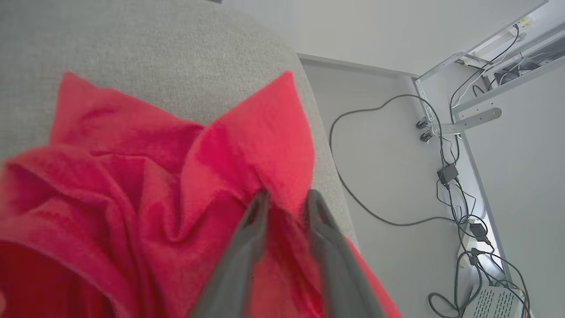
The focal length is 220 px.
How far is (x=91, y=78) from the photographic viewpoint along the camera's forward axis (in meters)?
0.18

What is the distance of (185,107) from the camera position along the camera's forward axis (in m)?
0.21

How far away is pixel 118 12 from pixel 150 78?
9.1 cm

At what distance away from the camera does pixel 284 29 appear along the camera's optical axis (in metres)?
0.64

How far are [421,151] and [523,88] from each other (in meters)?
0.38

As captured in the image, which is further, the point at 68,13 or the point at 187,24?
the point at 187,24

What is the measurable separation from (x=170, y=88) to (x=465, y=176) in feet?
4.15

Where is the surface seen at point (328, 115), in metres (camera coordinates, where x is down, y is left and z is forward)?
(-0.155, -0.171, 0.806)

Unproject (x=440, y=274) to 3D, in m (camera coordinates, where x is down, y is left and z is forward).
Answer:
(0.423, -0.574, 0.767)

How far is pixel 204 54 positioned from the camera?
0.25m

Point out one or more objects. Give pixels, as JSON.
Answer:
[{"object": "garment", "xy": [177, 176]}]

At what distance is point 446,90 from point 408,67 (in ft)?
1.05

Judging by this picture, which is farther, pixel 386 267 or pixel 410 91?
pixel 410 91

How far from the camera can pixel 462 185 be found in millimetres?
972

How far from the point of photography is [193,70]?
0.755ft

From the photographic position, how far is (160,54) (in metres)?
0.22

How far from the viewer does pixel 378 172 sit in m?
0.80
